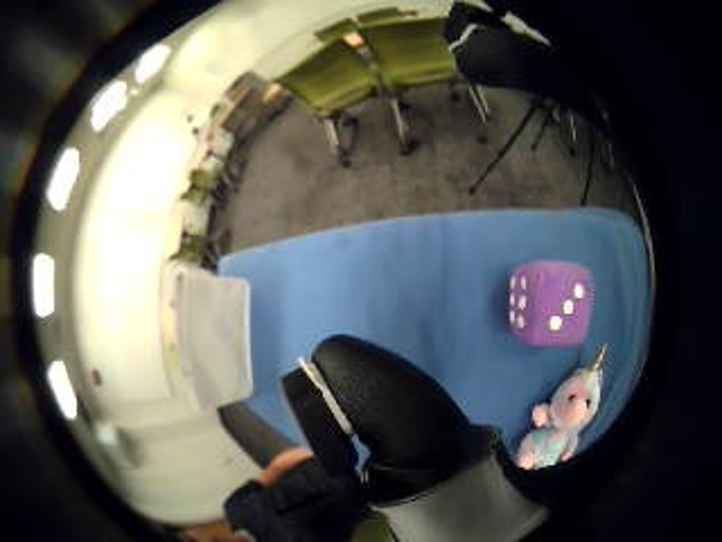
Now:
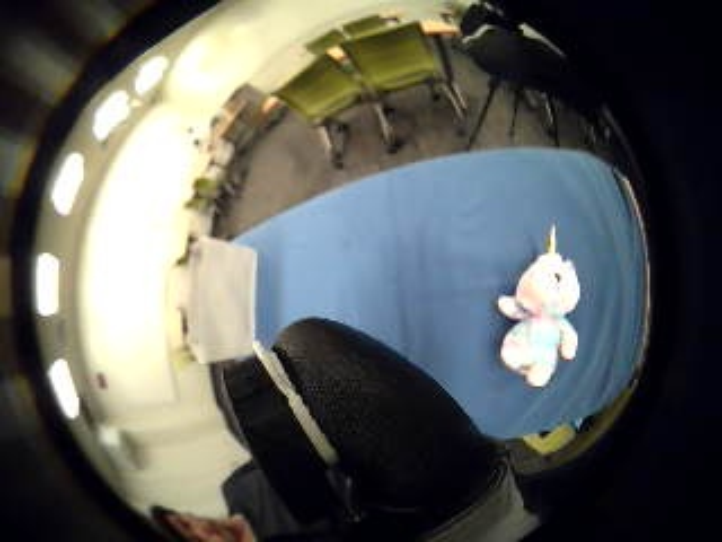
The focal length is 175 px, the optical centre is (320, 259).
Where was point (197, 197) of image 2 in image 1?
[193, 189]
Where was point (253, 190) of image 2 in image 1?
[252, 184]
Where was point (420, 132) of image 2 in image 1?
[437, 133]
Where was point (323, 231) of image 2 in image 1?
[339, 285]
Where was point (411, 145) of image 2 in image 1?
[427, 146]
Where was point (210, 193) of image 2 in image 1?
[208, 184]
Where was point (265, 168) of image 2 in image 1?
[265, 160]
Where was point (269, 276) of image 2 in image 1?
[266, 320]
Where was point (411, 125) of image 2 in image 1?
[428, 124]
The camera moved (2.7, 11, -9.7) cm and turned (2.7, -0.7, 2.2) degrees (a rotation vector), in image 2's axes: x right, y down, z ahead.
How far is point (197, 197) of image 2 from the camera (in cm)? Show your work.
Same point in image 1: (193, 189)
Lens distortion: too large to triangulate
Depth by eye ≈ 268.8 cm
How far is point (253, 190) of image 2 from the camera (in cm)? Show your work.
Same point in image 1: (252, 184)
Lens distortion: small
Without the rotation = (252, 184) rotated by (-2.7, 0.7, -2.2) degrees = (253, 196)
Disparity in y = 196 - 190 = 6 px, too small to triangulate
Depth by eye ≈ 229.9 cm
